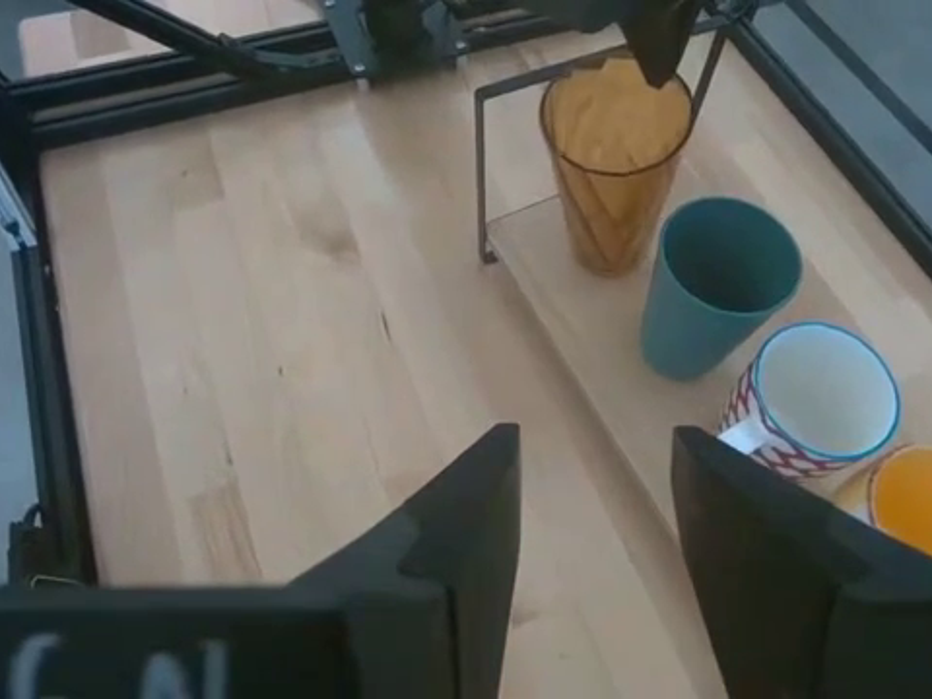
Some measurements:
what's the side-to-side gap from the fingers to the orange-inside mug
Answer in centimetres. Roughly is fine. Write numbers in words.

Twenty-one centimetres right.

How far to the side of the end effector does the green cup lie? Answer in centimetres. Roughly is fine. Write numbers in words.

Eleven centimetres right.

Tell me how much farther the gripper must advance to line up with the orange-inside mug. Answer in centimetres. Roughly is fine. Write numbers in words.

Twenty-two centimetres.

